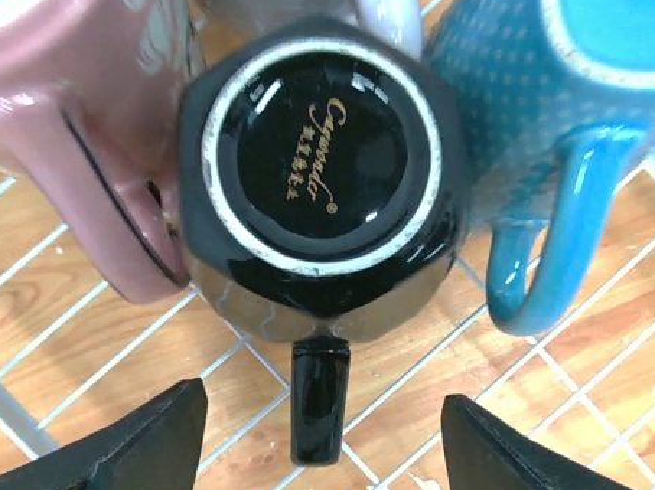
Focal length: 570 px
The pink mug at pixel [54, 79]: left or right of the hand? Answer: Left.
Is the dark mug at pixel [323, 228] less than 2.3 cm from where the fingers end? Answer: No.
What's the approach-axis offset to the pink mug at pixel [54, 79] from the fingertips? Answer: 0.03 m.
